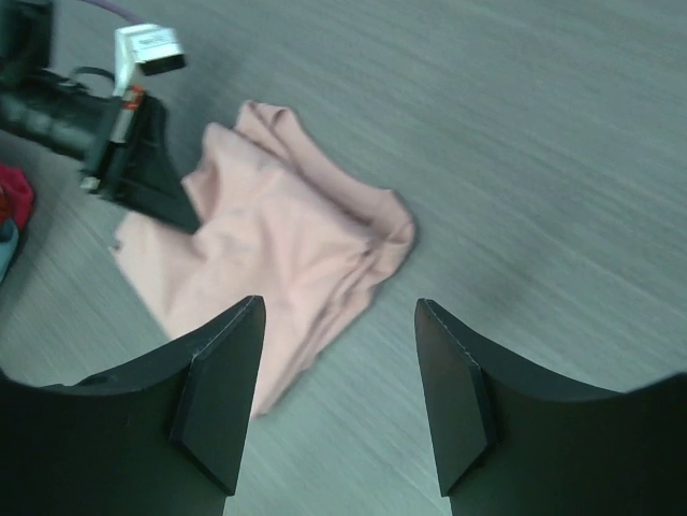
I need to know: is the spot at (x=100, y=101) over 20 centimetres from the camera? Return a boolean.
true
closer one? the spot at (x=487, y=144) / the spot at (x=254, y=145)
the spot at (x=487, y=144)
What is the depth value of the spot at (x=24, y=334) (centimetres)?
~52.4 centimetres
